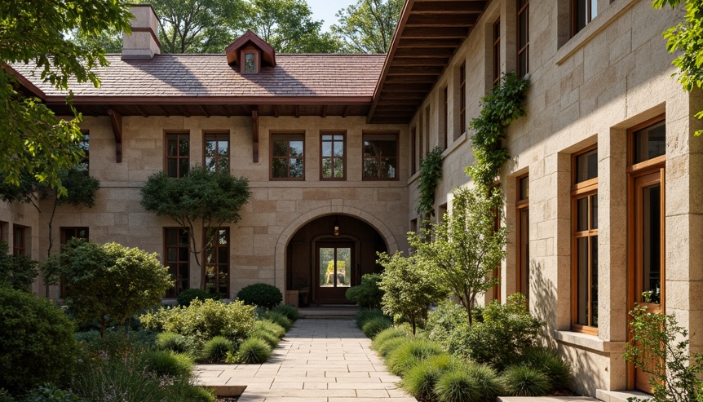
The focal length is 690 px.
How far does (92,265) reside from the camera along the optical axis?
9823 millimetres

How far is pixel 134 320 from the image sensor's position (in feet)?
45.0

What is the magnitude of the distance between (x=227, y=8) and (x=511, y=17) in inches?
861

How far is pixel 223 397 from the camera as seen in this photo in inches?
298

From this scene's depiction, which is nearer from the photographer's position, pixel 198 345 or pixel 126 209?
pixel 198 345

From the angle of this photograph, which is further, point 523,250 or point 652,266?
point 523,250

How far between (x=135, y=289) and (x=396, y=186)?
9.96 metres

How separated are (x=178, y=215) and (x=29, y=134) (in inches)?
404

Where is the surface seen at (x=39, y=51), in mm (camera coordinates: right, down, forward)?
(-3409, -1630, 7519)

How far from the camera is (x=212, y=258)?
1855 centimetres

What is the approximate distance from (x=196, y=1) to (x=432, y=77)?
18160 mm

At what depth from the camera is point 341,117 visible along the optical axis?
18906mm

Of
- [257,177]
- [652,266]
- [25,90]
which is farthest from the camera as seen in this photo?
[257,177]

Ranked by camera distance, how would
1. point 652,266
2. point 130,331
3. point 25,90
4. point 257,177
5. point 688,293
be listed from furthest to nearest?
point 257,177
point 25,90
point 130,331
point 652,266
point 688,293

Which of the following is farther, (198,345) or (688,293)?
(198,345)

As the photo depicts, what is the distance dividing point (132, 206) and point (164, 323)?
25.4 ft

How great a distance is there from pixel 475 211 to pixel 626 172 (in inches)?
124

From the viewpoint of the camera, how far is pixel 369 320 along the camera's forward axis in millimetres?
14066

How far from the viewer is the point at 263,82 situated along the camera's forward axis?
61.0 ft

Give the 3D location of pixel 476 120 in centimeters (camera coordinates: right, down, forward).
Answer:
(182, -118, 1012)

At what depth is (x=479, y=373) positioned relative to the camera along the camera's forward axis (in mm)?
7152

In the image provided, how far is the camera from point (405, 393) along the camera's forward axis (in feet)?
24.5

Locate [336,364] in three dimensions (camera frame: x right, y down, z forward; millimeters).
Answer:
(-214, 2312, 9754)
